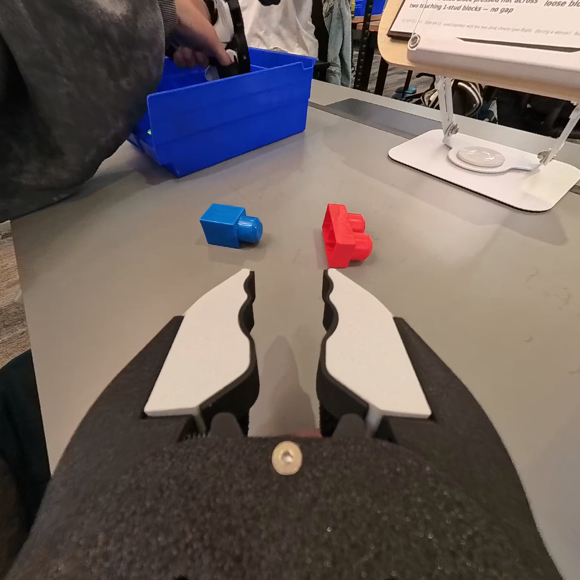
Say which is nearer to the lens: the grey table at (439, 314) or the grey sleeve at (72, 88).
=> the grey table
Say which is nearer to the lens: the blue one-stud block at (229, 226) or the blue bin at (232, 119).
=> the blue one-stud block
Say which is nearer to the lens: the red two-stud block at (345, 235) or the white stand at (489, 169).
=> the red two-stud block
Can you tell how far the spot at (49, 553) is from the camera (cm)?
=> approx. 4.1cm
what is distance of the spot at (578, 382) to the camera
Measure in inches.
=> approx. 6.6in
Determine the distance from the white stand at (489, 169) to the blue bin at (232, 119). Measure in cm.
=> approx. 37.5cm
